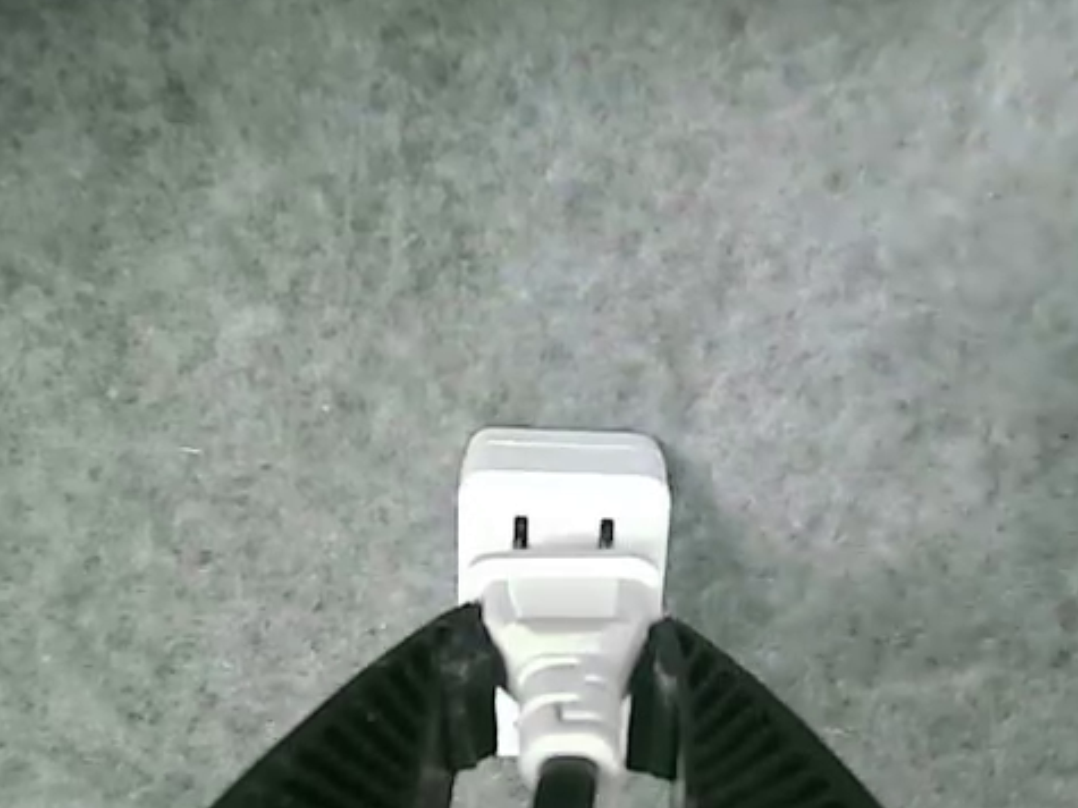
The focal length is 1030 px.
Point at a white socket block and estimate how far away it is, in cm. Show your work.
Position in the image: (561, 507)
Opposite edges: (482, 604), (661, 604)
Apparent span = 661 - 482 = 179 px
Physical span ≈ 2.4 cm
Depth = focal length * physical span / apparent span = 1030 * 2.4 / 179 = 13.8 cm
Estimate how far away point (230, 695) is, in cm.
18.2
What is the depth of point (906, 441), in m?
0.175
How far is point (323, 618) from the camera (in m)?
0.178
